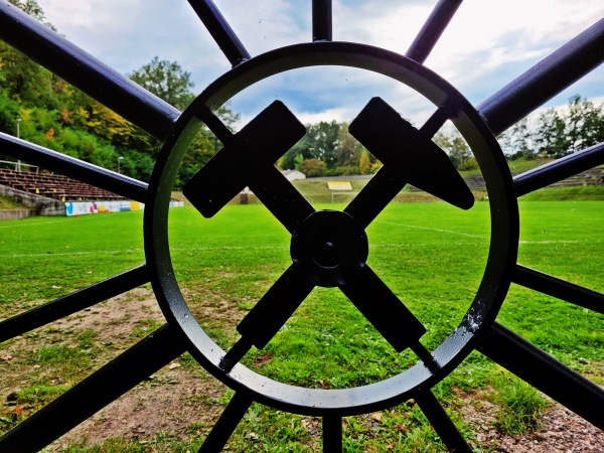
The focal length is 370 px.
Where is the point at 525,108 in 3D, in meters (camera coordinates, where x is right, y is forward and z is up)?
(0.60, 1.00, 0.32)

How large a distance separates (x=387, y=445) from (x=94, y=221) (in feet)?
51.6

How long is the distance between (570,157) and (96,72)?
4.40 ft

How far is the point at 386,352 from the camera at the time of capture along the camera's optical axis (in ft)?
8.39

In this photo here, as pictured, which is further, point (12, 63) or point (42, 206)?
point (42, 206)

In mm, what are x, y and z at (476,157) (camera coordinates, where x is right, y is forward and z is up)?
(457, 977, 180)

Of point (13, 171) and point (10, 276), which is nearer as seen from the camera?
point (10, 276)

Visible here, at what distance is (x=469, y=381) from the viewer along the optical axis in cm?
216

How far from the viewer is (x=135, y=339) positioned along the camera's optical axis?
297cm

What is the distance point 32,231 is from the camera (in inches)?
449

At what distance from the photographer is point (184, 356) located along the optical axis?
2.57 meters

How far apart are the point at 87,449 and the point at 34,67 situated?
16.1ft

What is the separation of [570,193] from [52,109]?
26228 millimetres

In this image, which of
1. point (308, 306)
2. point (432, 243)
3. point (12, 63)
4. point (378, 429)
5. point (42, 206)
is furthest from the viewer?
point (42, 206)

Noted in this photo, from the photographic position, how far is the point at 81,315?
3561mm

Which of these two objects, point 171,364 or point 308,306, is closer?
point 171,364

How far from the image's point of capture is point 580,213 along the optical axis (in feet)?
48.2

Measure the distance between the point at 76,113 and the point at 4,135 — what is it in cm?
902

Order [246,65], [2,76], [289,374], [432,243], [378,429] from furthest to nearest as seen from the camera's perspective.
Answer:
[432,243] > [2,76] > [289,374] > [378,429] > [246,65]

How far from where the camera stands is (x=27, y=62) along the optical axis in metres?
4.38

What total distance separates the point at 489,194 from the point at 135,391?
2.11 m

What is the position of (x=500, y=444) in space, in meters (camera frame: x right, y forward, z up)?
(0.87, 1.62, -0.95)

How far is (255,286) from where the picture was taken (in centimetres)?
458
